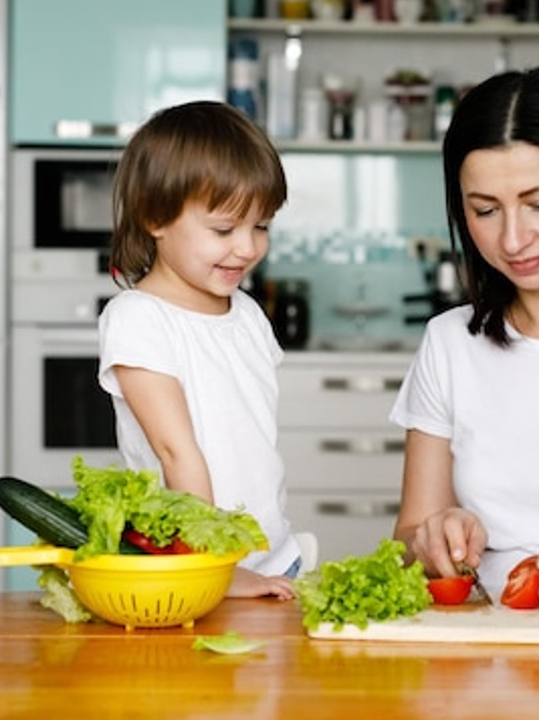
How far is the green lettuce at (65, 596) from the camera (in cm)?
151.0
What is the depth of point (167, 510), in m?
1.450
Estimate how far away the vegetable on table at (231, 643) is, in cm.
138.5
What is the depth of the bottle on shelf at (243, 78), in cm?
471.1
